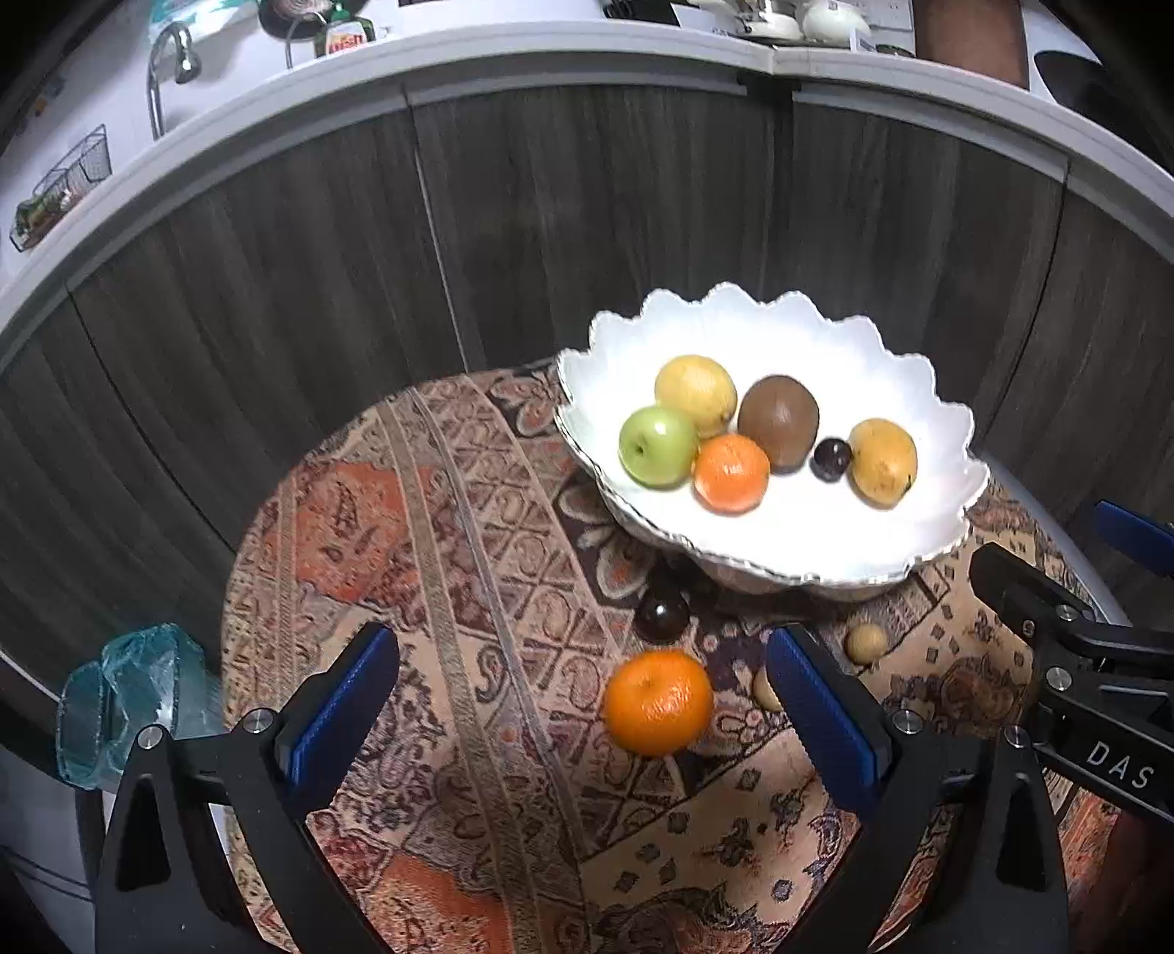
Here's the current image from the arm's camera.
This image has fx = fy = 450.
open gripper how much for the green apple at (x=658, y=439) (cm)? That'd be about 4.6 cm.
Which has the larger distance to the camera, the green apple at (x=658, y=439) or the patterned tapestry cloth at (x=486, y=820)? That would be the green apple.
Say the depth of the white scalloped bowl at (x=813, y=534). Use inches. The camera is 9.7 in from the white scalloped bowl at (x=813, y=534).
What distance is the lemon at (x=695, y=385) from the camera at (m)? It's 0.273 m away.
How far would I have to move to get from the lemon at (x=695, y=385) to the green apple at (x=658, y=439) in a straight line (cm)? Approximately 5.1 cm.
